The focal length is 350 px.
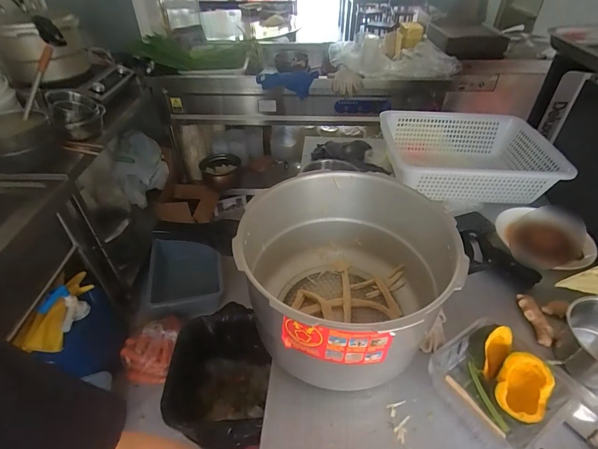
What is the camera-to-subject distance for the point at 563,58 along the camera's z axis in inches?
39.22

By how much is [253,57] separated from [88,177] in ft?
3.470

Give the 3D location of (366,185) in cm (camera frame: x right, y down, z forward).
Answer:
(12.7, -7.4, 66.5)

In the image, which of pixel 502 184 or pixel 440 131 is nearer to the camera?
pixel 502 184

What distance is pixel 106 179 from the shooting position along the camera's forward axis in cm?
182.2

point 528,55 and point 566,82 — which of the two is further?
point 528,55

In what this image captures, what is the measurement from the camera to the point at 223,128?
6.920 ft

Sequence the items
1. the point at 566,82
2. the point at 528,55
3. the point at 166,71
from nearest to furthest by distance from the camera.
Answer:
the point at 566,82, the point at 166,71, the point at 528,55

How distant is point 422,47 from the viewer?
5.468ft

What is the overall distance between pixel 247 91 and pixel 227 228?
126.6cm

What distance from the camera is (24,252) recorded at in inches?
50.08

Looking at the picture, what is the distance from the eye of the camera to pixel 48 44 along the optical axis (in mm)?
1238

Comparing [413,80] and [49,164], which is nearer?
[49,164]

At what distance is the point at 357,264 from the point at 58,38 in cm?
127.0

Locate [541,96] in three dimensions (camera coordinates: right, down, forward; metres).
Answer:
(0.767, -0.404, 1.106)

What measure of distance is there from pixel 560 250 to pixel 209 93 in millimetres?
1486

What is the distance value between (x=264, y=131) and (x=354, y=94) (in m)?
0.648

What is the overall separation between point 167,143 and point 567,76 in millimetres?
1767

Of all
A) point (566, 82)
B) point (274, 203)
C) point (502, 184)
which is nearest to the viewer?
point (274, 203)

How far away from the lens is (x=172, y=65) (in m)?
1.597

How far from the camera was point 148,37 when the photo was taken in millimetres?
1759

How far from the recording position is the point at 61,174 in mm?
1096

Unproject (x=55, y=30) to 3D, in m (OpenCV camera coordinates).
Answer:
(-0.834, -0.663, 1.199)
